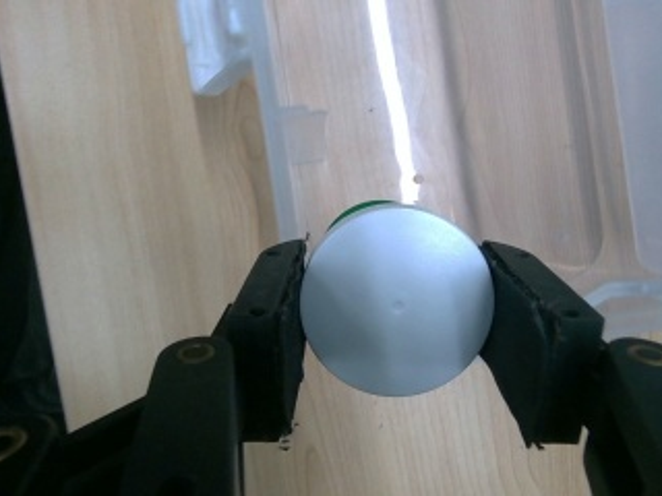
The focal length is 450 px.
Question: Along the optical axis, what's the offset from pixel (54, 193) to pixel (27, 236) in mm?
Answer: 71 mm more distance.

Question: Estimate the distance between the camera and pixel (104, 91). [mm]
Answer: Somewhere near 257 mm.

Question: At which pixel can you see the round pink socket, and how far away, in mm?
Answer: The camera can't see the round pink socket from here.

